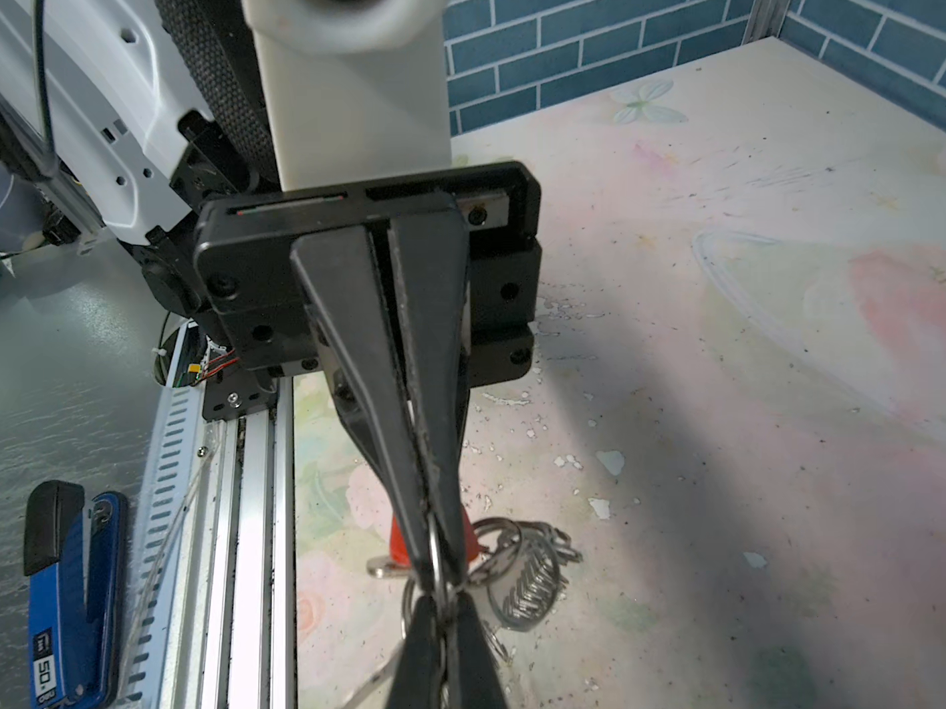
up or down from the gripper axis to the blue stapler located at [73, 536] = down
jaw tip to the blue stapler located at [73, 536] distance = 38.0 cm
